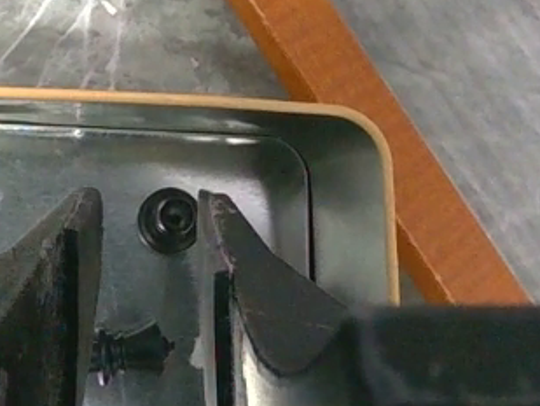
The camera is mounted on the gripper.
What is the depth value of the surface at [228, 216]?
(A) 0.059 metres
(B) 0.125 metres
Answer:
(B) 0.125 metres
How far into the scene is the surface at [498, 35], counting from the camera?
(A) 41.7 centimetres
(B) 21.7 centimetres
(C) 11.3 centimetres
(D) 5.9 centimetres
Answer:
(B) 21.7 centimetres
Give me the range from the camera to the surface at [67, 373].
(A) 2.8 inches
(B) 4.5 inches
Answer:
(B) 4.5 inches
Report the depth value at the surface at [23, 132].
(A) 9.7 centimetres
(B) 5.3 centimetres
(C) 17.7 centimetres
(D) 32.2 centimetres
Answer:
(C) 17.7 centimetres
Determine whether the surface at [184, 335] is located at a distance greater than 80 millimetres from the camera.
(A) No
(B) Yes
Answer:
(B) Yes
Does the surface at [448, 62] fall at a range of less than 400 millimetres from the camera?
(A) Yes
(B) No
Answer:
(A) Yes
